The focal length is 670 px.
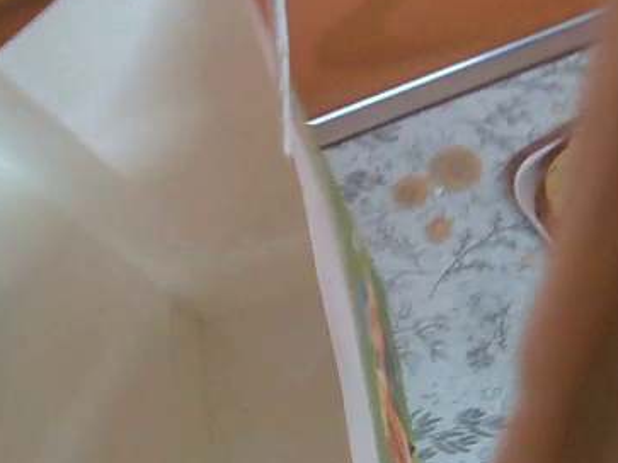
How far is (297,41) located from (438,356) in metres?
0.254

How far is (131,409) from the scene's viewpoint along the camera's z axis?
33.7 centimetres

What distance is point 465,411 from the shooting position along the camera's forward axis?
1.388ft

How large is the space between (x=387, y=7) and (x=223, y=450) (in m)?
0.340

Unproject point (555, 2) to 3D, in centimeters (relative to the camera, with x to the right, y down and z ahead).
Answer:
(20.9, -19.3, 56.3)

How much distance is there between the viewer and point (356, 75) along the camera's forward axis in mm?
555

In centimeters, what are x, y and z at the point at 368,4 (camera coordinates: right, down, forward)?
(4.5, -16.8, 50.3)

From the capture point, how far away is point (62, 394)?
0.303 metres

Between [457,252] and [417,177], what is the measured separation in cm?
7.1

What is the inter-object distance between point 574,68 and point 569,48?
2.6cm

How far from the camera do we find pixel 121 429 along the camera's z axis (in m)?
0.327

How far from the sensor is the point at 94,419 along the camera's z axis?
31.4 cm

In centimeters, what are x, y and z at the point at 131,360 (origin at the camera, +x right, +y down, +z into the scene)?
(-9.2, 6.7, 34.8)

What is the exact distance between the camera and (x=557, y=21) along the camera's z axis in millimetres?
580

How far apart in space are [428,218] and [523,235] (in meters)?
0.070

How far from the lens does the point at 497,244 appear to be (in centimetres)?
47.5

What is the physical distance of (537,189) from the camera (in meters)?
0.487
